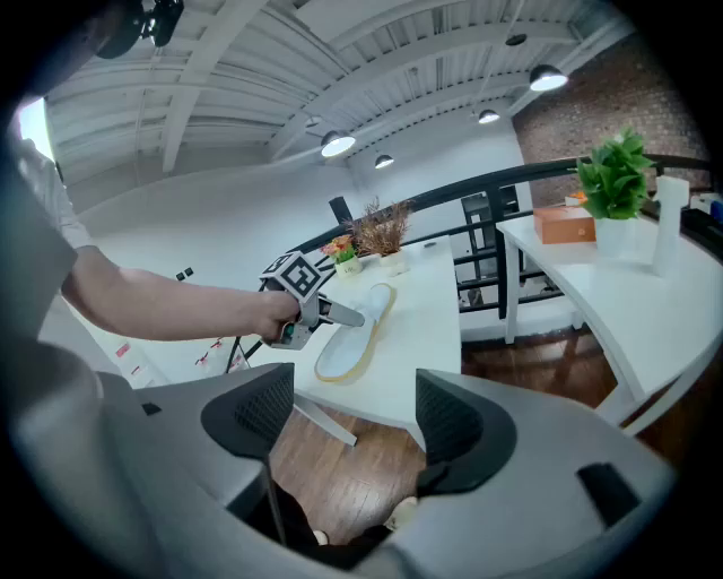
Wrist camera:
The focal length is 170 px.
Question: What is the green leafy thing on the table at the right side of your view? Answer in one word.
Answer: plant

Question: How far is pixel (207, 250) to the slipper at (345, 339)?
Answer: My estimate is 2.61 meters.

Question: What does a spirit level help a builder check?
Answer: It shows whether a surface is perfectly horizontal or vertical.

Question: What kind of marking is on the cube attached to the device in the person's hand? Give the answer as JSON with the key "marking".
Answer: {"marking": "black and white square marker"}

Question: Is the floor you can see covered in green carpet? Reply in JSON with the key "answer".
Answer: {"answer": "no"}

